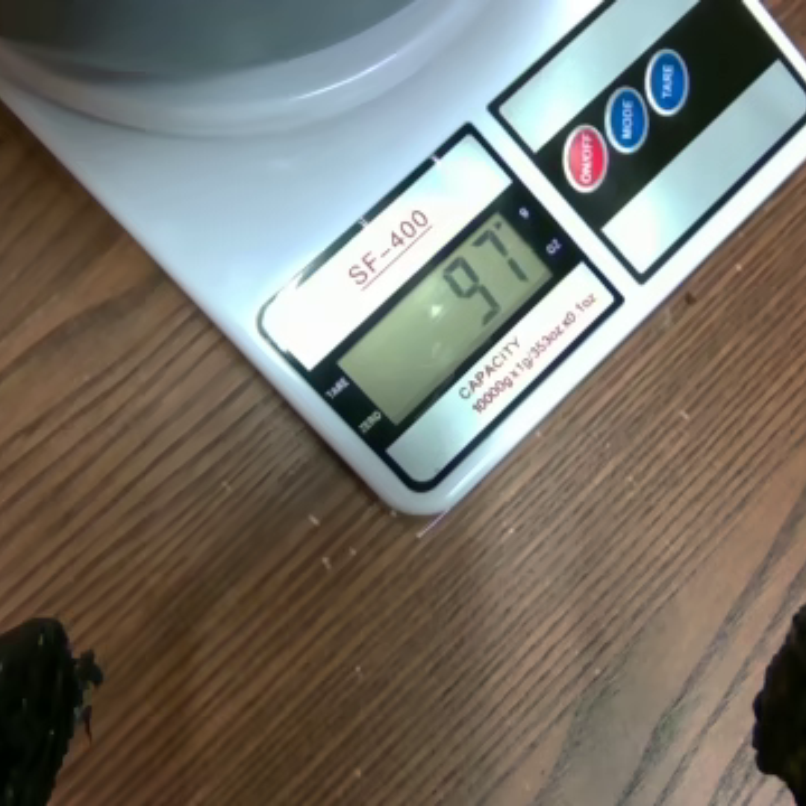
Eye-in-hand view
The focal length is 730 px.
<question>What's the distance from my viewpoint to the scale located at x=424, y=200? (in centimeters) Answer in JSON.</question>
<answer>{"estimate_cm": 16.6}</answer>
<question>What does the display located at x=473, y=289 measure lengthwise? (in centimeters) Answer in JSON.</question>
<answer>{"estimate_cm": 5.1}</answer>
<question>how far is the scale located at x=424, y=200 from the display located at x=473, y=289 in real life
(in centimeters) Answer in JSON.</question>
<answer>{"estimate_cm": 2.3}</answer>
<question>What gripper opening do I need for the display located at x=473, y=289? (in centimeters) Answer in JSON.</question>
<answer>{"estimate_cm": 1.9}</answer>
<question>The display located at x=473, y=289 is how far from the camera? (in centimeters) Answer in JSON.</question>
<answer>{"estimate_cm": 16.8}</answer>
